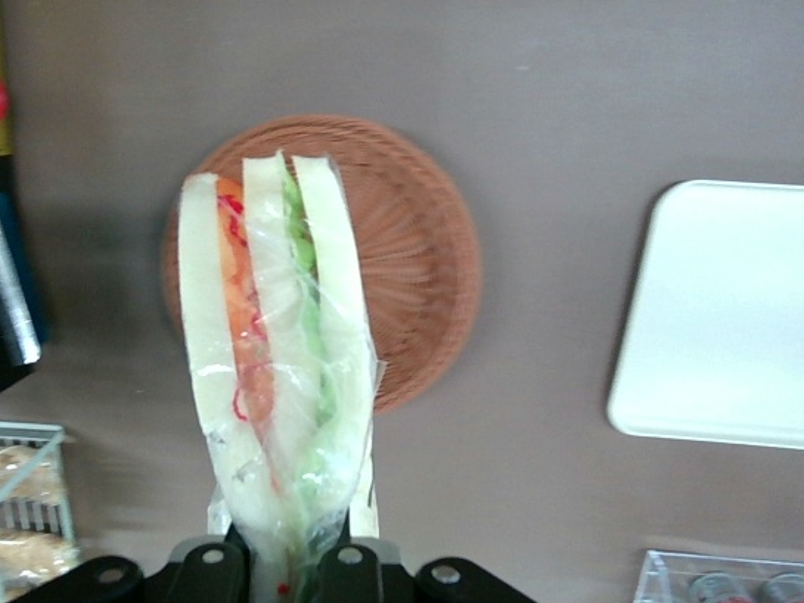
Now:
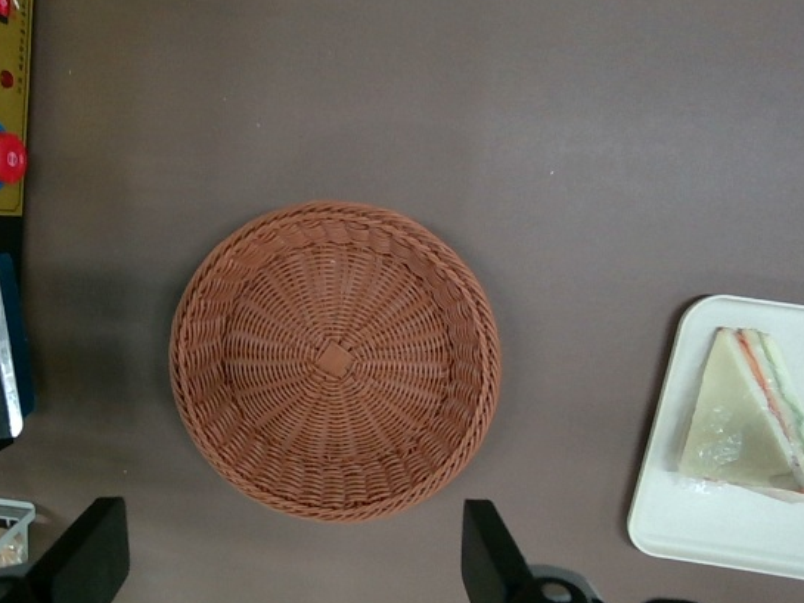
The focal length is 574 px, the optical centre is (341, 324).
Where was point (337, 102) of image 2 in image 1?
[302, 12]
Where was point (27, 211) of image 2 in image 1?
[13, 149]
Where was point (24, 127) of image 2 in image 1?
[0, 64]
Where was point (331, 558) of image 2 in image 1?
hidden
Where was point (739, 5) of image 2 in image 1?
out of view
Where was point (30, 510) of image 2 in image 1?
[58, 432]
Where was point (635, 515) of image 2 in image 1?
[614, 399]
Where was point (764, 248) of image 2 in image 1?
[739, 128]
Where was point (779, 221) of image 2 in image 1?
[754, 99]
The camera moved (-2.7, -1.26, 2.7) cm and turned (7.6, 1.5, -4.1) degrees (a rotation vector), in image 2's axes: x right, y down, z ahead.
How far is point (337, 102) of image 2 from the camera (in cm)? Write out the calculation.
Same point in image 1: (302, 12)
Lens distortion: small
Without the rotation = (302, 12) rotated by (-7.6, -1.5, 4.1) degrees = (308, 102)
Parallax in x = 308 - 337 = -29 px
Pixels from centre = 308 - 341 = -33 px
Depth = (focal length * move right - pixels from centre * move ahead) / parallax = (574 * (-2.7) - (-33) * 2.7) / (-29) = (-1549.8 - (-89.1)) / (-29) = -1460.7 / (-29) = 50.4 cm
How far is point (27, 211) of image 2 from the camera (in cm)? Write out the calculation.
Same point in image 1: (13, 149)
Lens distortion: small
Without the rotation = (13, 149) rotated by (-7.6, -1.5, 4.1) degrees = (15, 205)
Parallax in x = 15 - 27 = -12 px
Pixels from centre = 15 - 341 = -326 px
Depth = (focal length * move right - pixels from centre * move ahead) / parallax = (574 * (-2.7) - (-326) * 2.7) / (-12) = (-1549.8 - (-880.2)) / (-12) = -669.6 / (-12) = 55.8 cm
